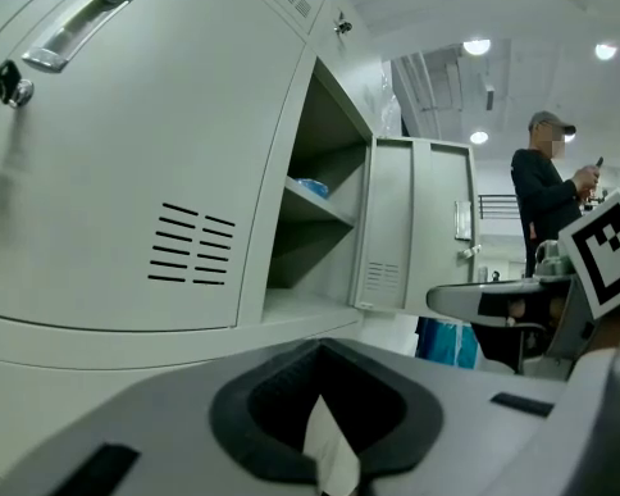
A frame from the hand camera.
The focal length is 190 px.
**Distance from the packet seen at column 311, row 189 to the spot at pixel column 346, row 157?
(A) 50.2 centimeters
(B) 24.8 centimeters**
(B)

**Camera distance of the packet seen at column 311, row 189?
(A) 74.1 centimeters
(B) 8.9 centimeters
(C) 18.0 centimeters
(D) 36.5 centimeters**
(D)

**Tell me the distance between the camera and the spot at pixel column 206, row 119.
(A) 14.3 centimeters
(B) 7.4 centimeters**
(A)

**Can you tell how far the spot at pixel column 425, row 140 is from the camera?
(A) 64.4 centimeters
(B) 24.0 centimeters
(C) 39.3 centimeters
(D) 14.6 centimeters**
(C)

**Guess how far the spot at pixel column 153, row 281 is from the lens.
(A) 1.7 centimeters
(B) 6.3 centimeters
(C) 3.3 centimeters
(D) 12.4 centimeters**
(D)

